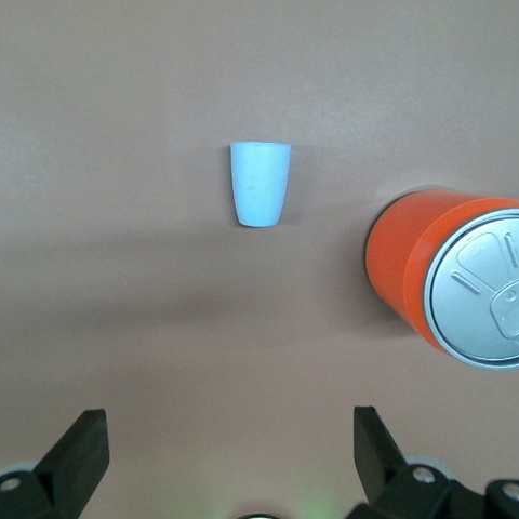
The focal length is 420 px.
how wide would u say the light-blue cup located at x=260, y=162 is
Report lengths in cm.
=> 7.0 cm
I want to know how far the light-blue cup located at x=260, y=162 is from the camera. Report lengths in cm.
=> 51.3 cm
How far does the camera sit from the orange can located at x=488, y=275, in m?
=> 0.402 m
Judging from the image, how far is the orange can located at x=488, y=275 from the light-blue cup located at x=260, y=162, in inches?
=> 11.0 in
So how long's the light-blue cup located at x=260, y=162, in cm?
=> 11.1 cm
